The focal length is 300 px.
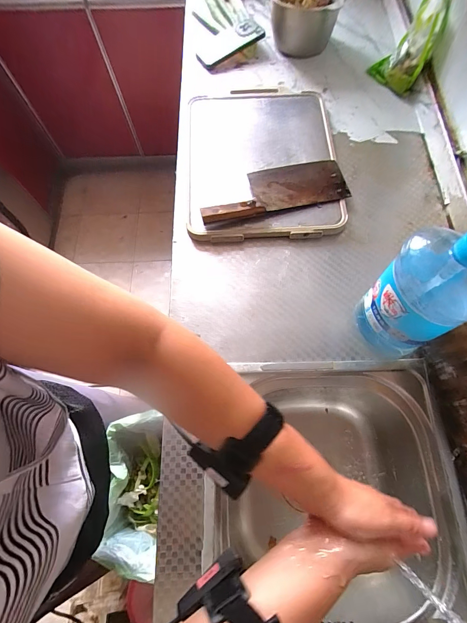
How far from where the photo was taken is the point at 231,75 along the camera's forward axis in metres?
0.753

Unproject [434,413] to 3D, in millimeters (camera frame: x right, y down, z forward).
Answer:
(306, 158, 423)

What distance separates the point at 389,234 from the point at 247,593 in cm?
57.3

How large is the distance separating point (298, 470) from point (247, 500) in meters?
0.376

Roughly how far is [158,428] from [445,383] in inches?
18.90

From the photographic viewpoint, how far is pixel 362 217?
57.8cm

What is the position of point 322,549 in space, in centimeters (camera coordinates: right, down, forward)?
(8.0, 21.3, 24.2)

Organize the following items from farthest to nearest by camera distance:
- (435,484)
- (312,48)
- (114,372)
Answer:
(312,48) > (435,484) > (114,372)

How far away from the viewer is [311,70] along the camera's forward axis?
717 millimetres

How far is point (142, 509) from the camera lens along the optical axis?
537mm

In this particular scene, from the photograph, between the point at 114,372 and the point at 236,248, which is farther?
the point at 236,248

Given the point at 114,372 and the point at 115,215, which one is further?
the point at 115,215

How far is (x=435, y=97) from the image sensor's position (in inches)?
23.93

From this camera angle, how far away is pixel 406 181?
601 millimetres

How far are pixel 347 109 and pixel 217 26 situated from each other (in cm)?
35.7

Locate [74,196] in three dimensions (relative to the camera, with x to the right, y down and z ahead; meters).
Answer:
(-0.712, -0.505, 1.454)

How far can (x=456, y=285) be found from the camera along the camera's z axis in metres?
0.336

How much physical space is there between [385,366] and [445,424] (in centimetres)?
11.5

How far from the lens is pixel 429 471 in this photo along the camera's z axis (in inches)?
16.40

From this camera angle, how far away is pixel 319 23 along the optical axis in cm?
66.5

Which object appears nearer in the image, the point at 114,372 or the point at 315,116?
the point at 114,372

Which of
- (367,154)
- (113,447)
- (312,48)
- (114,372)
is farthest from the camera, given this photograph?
(312,48)

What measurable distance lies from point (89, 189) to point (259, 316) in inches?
51.39
